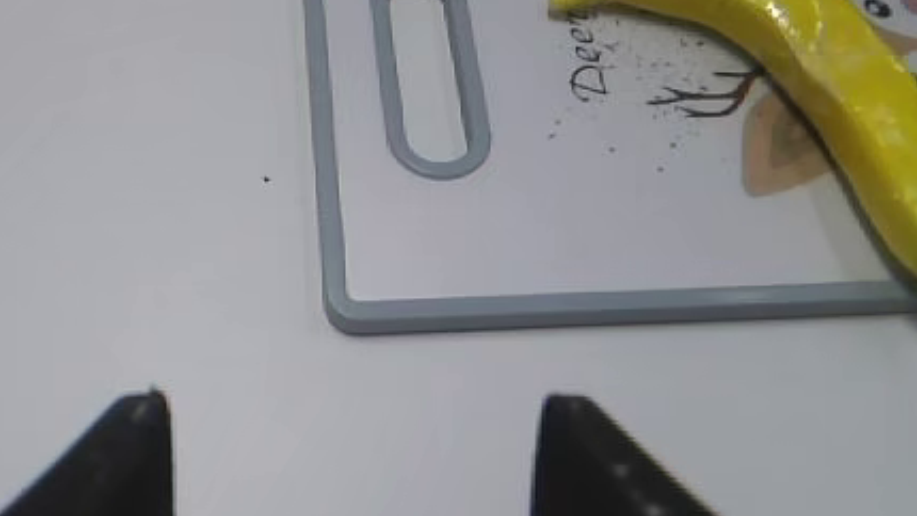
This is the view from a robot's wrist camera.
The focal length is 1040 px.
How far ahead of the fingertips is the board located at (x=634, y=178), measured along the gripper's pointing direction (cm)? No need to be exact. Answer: roughly 27 centimetres
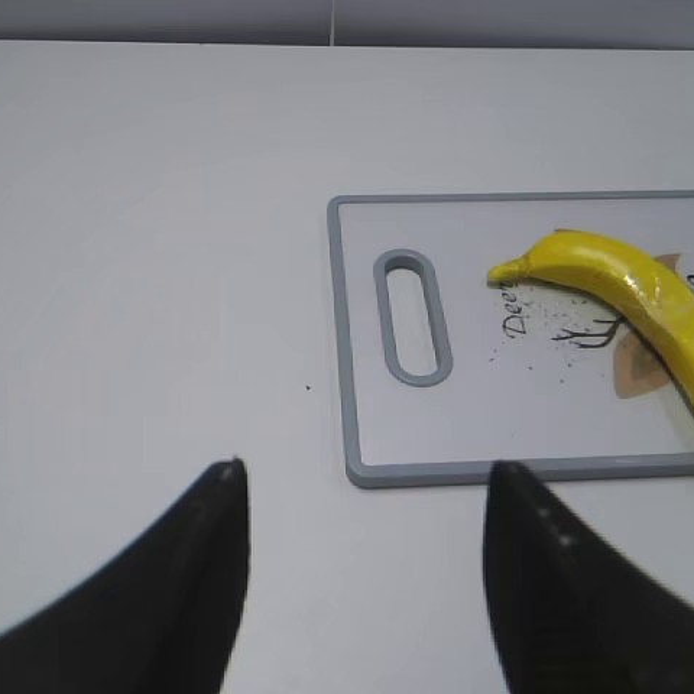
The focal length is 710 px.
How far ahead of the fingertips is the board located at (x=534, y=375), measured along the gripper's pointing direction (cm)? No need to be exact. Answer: roughly 28 centimetres
